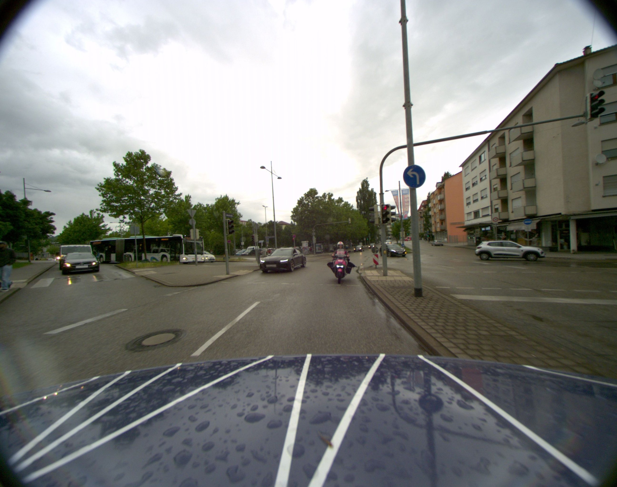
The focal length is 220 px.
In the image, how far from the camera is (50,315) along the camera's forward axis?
19.0ft

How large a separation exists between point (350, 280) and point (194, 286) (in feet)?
22.7

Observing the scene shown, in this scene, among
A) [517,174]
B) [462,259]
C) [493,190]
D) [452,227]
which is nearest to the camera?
[462,259]

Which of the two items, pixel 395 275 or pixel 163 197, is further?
pixel 163 197

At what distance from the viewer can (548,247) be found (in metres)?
21.7

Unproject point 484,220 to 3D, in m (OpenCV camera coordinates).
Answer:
(29.01, -4.22, 36.08)

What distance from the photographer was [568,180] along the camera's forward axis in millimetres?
18866

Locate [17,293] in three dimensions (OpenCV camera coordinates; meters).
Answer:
(-11.67, 1.90, 8.65)

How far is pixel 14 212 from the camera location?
23.6 m

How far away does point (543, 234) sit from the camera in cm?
2244

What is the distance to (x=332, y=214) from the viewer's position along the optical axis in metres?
43.4

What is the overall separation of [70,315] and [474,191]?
50.7 m

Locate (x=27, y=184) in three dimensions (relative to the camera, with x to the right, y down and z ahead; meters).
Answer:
(-38.80, -8.43, 29.77)

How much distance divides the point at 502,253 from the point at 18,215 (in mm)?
46543

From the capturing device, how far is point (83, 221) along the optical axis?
4313cm

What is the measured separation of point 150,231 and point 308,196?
2775 cm

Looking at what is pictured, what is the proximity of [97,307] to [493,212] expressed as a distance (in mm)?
43052

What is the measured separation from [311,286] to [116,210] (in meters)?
17.9

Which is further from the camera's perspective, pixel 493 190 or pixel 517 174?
pixel 493 190

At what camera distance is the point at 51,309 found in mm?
6396

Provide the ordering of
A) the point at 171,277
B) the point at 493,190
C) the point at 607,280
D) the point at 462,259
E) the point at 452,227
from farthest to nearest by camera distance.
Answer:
the point at 452,227
the point at 493,190
the point at 462,259
the point at 171,277
the point at 607,280

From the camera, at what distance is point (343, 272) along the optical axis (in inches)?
375

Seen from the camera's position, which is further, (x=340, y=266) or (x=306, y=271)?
(x=306, y=271)
